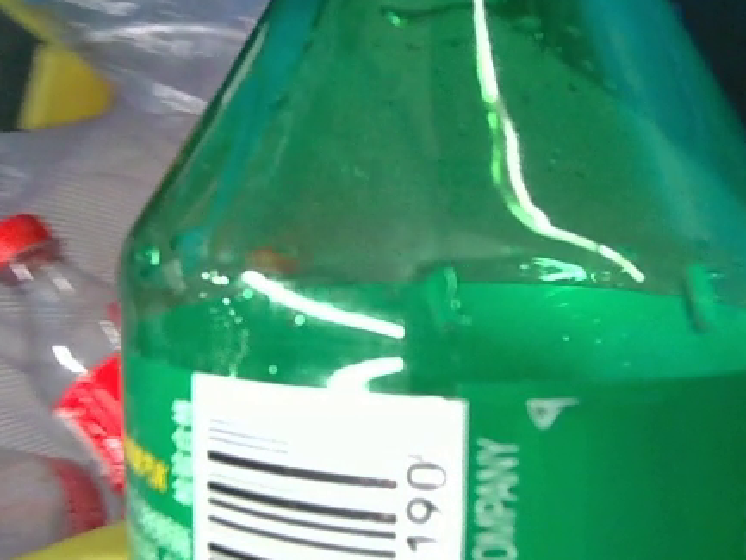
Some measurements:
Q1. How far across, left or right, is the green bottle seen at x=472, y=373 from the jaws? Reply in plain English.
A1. 0.1 cm right.

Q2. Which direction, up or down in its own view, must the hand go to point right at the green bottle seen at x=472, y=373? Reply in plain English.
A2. In the picture, up.

